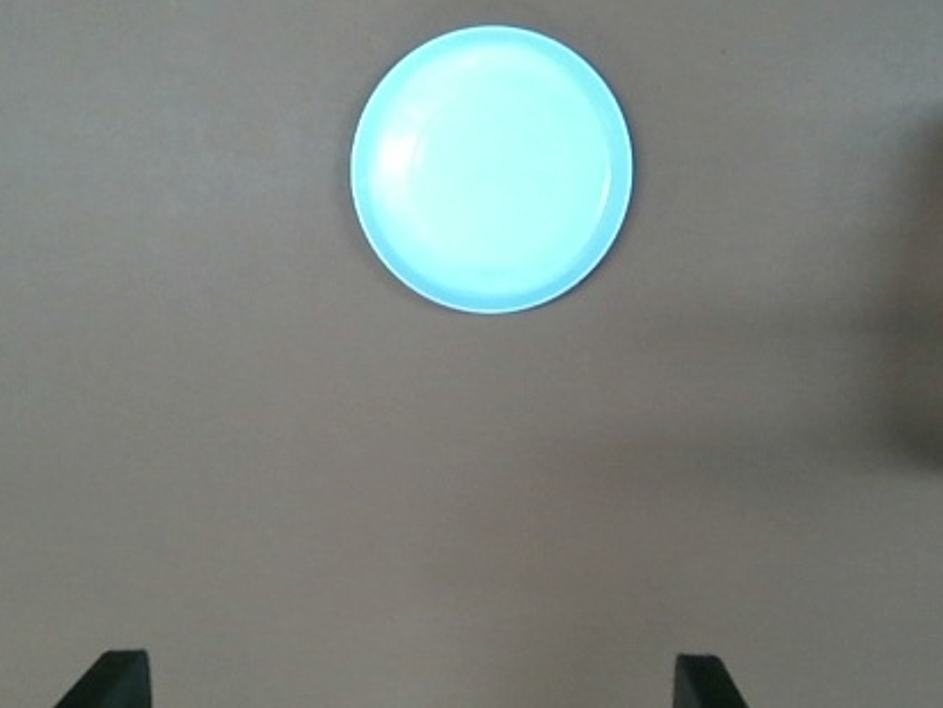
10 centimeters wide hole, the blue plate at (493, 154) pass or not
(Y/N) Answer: N
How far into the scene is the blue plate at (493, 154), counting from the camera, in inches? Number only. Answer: 23.3
